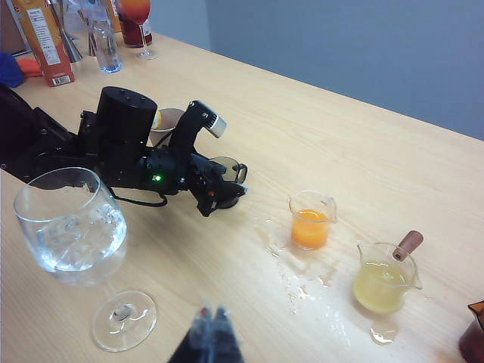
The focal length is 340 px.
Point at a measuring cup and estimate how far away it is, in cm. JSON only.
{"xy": [383, 279], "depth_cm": 40.9}
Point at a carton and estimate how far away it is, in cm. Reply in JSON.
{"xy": [35, 18], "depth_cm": 77.1}
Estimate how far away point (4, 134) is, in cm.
32.2
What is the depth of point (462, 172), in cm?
58.2
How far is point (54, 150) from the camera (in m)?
0.350
